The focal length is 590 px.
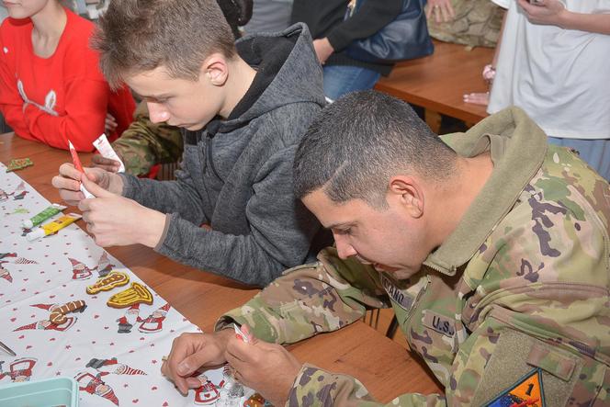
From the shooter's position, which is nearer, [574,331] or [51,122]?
[574,331]

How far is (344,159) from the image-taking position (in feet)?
3.23

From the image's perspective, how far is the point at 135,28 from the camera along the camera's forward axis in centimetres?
129

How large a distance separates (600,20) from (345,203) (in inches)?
57.1

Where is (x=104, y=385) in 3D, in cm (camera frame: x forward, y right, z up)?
(109, -37, -34)

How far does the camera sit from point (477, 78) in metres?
2.97

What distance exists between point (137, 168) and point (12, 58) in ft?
2.41

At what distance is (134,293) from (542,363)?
0.85m

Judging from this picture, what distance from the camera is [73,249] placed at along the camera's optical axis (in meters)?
1.48

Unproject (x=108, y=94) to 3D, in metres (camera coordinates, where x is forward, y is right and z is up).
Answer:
(2.12, -0.70, 0.39)

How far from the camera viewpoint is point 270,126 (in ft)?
4.55

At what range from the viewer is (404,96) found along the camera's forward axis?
9.24 feet

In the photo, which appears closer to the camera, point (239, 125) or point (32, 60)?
point (239, 125)

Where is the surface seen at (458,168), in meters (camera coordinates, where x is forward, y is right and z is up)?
(1.05, 0.27, 0.06)

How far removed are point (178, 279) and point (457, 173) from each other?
0.70m

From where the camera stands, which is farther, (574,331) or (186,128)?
(186,128)

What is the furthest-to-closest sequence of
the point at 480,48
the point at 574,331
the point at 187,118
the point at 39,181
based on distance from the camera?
the point at 480,48
the point at 39,181
the point at 187,118
the point at 574,331

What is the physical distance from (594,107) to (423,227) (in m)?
1.43

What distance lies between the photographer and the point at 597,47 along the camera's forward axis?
2033 mm

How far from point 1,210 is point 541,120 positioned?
1.87m

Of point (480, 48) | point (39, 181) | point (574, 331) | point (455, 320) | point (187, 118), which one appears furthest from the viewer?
point (480, 48)

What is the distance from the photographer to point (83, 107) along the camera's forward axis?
2023 millimetres

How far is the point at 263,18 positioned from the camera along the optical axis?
9.00 ft
